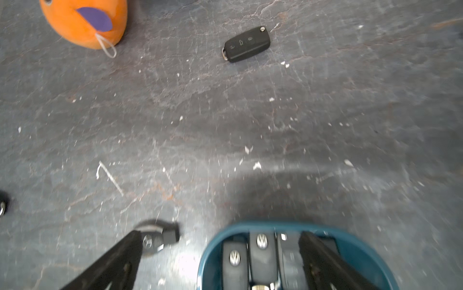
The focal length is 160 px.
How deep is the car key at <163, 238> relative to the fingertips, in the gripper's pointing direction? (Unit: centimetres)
7.9 centimetres.
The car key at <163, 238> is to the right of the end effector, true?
No.
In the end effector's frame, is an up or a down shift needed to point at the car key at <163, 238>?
Down.
